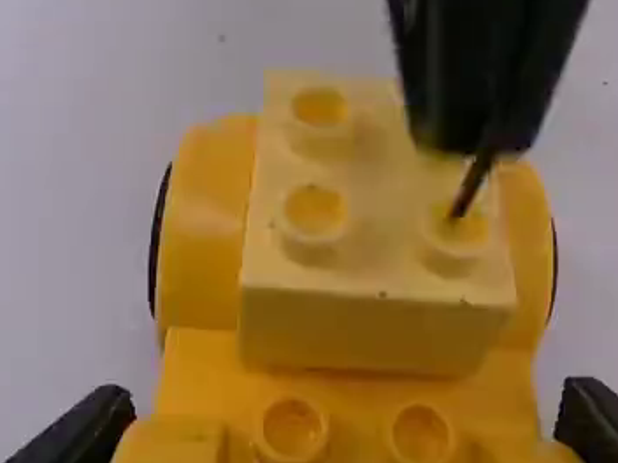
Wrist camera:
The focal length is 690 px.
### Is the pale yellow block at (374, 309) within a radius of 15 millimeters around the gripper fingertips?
nope

